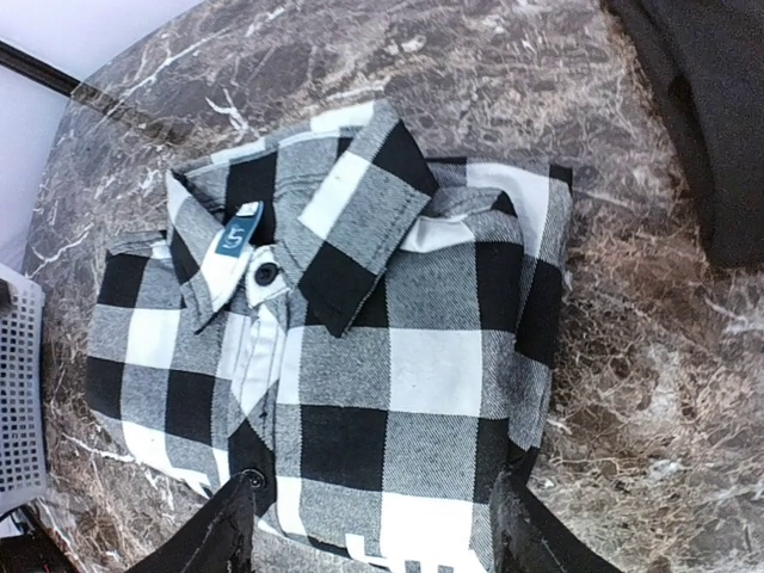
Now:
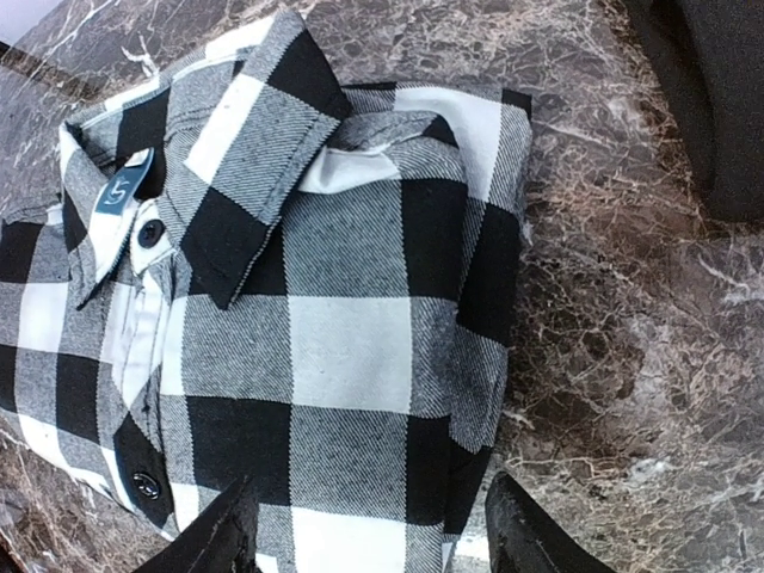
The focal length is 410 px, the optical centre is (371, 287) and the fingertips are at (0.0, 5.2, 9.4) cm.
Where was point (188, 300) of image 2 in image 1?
[304, 329]
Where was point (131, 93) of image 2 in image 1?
[237, 151]
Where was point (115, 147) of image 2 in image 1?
[223, 197]
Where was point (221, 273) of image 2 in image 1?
[336, 310]
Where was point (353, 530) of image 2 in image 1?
[431, 509]
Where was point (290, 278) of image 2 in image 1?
[391, 315]
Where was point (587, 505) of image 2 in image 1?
[614, 498]
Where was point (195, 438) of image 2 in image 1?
[304, 439]
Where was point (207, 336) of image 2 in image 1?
[322, 358]
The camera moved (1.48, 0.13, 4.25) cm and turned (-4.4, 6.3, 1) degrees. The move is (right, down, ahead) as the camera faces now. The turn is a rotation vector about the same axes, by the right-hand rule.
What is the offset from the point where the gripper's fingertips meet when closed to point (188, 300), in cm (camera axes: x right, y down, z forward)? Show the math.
Same point in image 1: (304, 329)
Lens distortion: too large to triangulate
Estimated depth: about 13.1 cm
Right of the camera: about -6.3 cm
Down from the camera: about 0.4 cm
From the fingertips = (right, down, depth) - fingertips = (-6.3, 0.4, 13.1) - (0.0, 5.2, 9.4) = (-6.3, -4.8, 3.7) cm
Between the fingers? no
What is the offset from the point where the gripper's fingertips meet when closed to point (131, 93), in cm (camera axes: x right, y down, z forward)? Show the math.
Same point in image 1: (237, 151)
Lens distortion: too large to triangulate
Estimated depth: about 16.0 cm
Right of the camera: about -11.6 cm
Down from the camera: about -9.4 cm
From the fingertips = (right, down, depth) - fingertips = (-11.6, -9.4, 16.0) - (0.0, 5.2, 9.4) = (-11.6, -14.6, 6.6) cm
Between the fingers? no
